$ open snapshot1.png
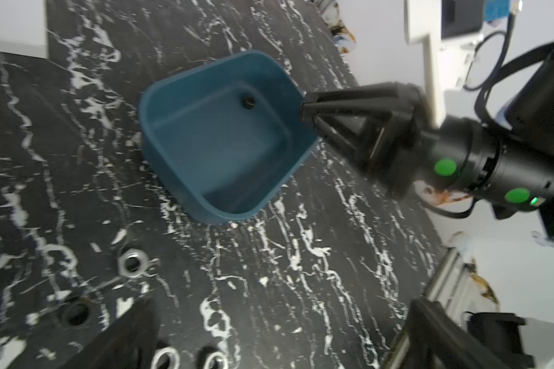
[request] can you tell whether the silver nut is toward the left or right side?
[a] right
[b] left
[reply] b
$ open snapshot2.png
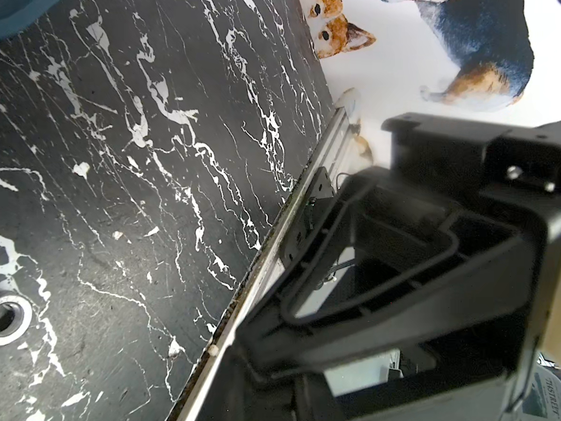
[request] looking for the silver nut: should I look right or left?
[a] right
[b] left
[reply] b
